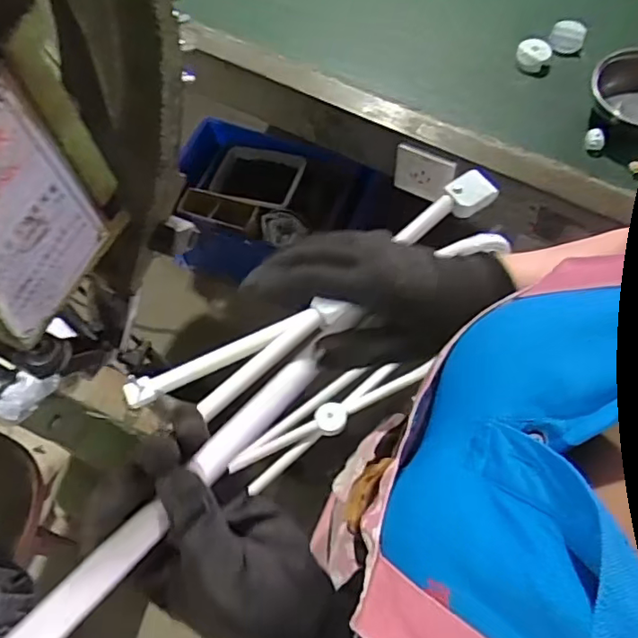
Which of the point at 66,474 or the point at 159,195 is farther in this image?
the point at 66,474

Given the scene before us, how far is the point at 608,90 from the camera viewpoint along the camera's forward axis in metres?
0.807

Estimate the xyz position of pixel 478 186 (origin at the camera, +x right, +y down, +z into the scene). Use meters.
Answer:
(0.156, -0.130, 0.576)

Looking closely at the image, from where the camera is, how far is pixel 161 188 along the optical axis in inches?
13.21

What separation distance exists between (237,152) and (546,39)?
1.067 metres

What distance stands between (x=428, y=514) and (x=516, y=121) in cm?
70.0

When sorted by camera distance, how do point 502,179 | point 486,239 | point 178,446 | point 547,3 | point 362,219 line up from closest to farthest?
point 178,446 → point 486,239 → point 502,179 → point 547,3 → point 362,219

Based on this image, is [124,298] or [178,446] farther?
[124,298]

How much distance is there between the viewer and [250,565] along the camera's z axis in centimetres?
27.8

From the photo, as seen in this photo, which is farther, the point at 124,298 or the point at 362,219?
the point at 362,219

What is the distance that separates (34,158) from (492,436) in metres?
0.237

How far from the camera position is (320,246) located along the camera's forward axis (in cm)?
35.9

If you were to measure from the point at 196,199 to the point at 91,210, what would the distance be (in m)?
1.346

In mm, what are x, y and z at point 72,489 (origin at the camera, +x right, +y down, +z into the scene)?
(-649, 448, 1531)

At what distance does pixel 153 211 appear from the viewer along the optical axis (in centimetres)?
34.4

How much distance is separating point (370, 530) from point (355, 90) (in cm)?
70.7

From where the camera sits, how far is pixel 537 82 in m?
0.836

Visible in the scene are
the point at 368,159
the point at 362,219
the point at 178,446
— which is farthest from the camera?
the point at 362,219

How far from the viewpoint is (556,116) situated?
82.2cm

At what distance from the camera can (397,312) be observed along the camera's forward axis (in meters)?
0.354

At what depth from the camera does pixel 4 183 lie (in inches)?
9.30

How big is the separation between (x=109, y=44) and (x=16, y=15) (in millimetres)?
77

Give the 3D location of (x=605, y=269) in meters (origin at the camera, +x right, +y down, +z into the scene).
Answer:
(0.149, -0.026, 0.307)
